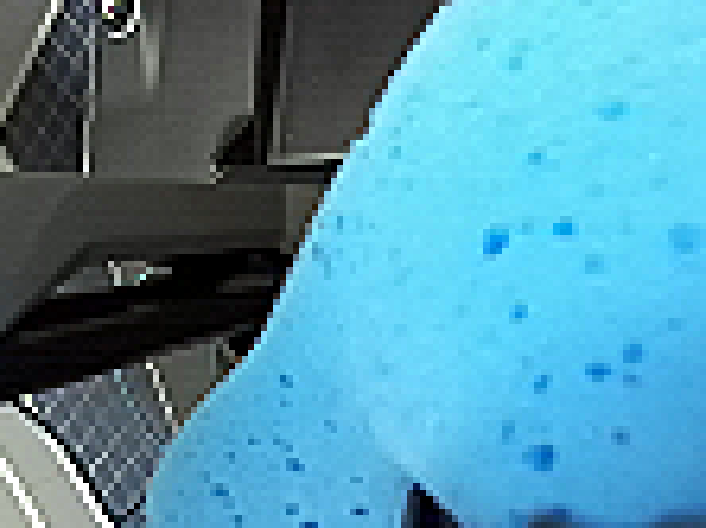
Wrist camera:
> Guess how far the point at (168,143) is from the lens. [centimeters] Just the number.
56.1
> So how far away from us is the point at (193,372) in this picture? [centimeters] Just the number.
53.5
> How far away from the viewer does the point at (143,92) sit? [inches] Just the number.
22.9
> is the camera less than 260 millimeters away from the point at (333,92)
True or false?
false
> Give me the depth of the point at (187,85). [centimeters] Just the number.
55.5
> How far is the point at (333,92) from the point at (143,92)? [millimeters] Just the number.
213
